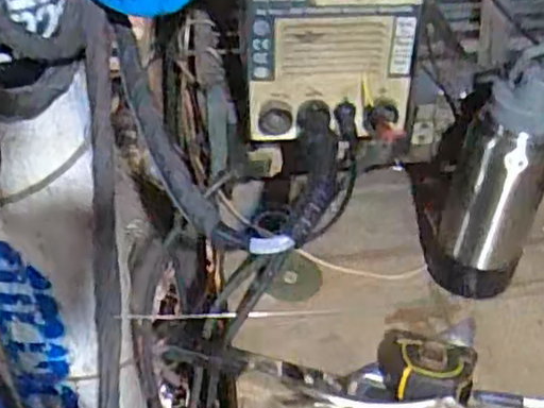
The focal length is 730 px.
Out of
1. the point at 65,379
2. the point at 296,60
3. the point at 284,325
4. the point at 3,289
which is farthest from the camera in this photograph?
the point at 65,379

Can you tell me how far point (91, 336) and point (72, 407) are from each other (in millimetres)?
133

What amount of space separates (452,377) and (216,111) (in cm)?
37.9

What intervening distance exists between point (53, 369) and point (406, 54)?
2.138ft

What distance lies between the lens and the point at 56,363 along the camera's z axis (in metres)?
1.017

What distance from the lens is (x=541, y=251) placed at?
878mm

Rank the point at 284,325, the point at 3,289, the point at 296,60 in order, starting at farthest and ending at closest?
the point at 3,289 → the point at 284,325 → the point at 296,60

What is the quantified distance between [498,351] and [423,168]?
298mm

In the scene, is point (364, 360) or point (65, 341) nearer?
point (364, 360)

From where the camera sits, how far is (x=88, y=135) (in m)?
0.840

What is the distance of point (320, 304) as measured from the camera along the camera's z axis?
0.805 meters

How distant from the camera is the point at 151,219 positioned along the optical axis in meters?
1.199

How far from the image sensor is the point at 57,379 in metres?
1.030

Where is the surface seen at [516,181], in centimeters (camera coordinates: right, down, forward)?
(24.1, -2.2, 71.5)

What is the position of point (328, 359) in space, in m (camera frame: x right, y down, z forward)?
(0.058, 0.160, 0.751)

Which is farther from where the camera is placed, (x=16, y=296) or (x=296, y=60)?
(x=16, y=296)

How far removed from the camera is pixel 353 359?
2.459 feet

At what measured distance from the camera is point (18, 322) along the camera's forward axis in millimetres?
950

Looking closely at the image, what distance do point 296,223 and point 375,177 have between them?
39.4cm

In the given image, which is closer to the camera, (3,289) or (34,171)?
(34,171)

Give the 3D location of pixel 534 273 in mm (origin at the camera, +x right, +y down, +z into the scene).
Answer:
(306, 81, 843)

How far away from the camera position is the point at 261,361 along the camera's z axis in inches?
29.50

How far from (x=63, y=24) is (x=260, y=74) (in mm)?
198
